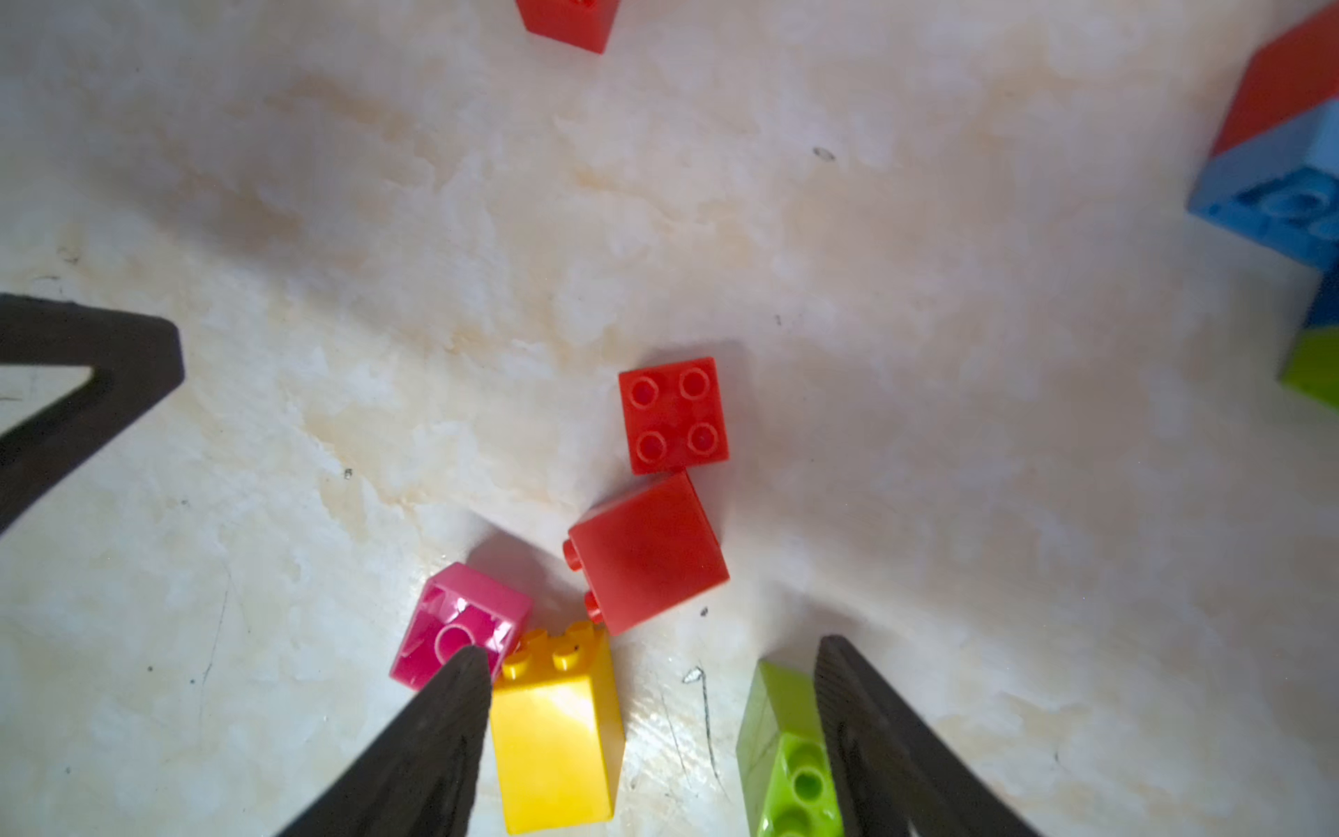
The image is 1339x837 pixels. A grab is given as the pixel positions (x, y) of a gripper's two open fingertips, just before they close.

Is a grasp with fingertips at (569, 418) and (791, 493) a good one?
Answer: No

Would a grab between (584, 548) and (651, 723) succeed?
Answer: No

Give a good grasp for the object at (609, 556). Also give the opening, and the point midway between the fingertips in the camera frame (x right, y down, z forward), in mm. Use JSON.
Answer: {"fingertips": [[571, 575], [735, 495]], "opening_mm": 62, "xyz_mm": [0, 43, 161]}

